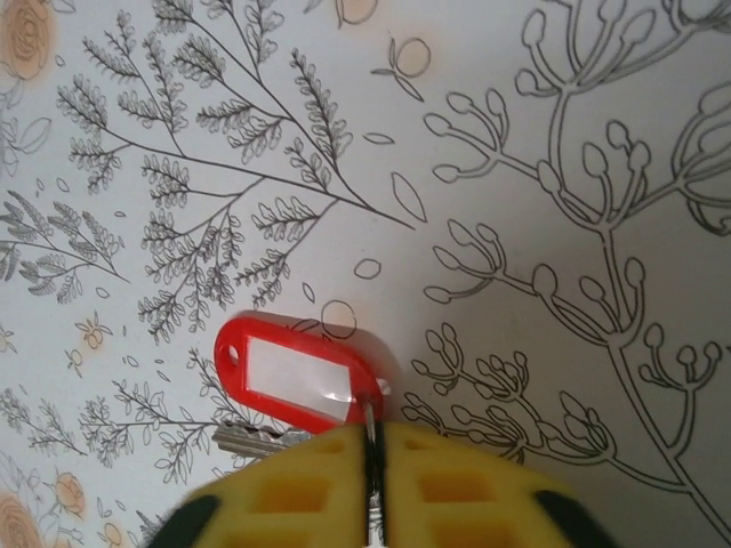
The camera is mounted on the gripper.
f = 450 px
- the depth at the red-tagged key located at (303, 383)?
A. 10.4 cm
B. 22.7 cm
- A
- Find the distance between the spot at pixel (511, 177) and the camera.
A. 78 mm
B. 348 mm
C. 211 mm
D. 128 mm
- A
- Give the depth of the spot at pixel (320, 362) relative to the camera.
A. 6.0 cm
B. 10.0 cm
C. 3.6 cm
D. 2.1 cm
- B
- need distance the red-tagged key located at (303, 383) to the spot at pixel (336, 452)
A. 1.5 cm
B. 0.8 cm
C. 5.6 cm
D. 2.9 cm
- D
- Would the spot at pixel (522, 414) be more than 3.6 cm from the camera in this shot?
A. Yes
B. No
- A
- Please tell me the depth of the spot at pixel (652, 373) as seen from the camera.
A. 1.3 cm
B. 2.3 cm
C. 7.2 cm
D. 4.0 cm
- C
